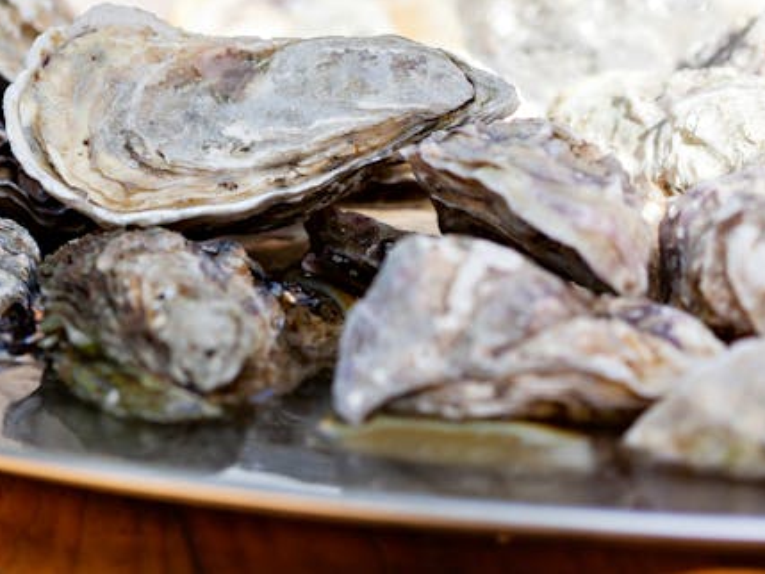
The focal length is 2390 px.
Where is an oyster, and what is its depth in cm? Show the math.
Pixel: (225, 116)
Endpoints: (8, 127), (514, 102)
Size in pixels = √((514 − 8)² + (127 − 102)²) = 507 px
Physical size ≈ 12.2 cm
Distance from the camera = focal length × physical size ÷ size in pixels = 2390 × 12.2 ÷ 507 = 57.5 cm
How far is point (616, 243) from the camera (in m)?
0.528
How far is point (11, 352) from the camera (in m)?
0.548
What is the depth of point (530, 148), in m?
0.545
